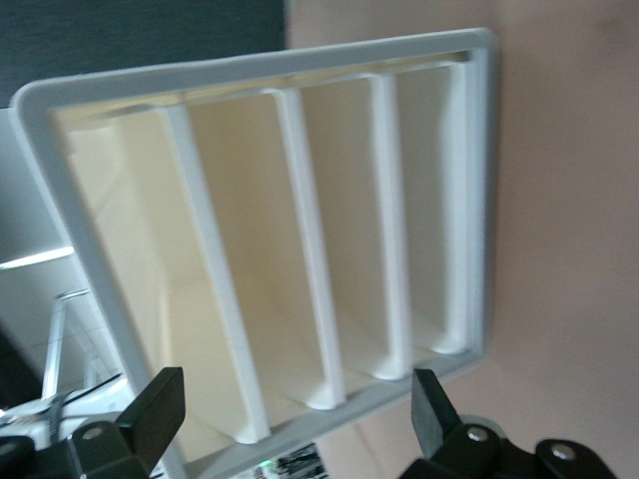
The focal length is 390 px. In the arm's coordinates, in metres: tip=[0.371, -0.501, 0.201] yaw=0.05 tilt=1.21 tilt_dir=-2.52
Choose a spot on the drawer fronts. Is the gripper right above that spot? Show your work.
Drawer fronts: at (301, 250)
Going straight down, the gripper lands at: (614, 260)
Error right in the image: about -0.114 m
Error up in the image: about -0.016 m (measured in the arm's xy plane; from this camera angle, the point appears above the landing spot)
Image right, in the arm's axes = (cos(yaw), sin(yaw)) = (cos(0.05), sin(0.05)) = (0.999, 0.050)
Image up, in the arm's axes = (-sin(yaw), cos(yaw)) = (-0.050, 0.999)
Move = error right * image right + error up * image up = -0.114 * (0.999, 0.050) + (-0.016) * (-0.050, 0.999) = (-0.113, -0.022) m
New position = tip + move = (0.371, -0.501) + (-0.113, -0.022) = (0.258, -0.523) m
Length of the move = sqrt((-0.113)^2 + (-0.022)^2) = 0.115 m
Lined up (within 0.02 m)? 0.115 >= 0.02, so no
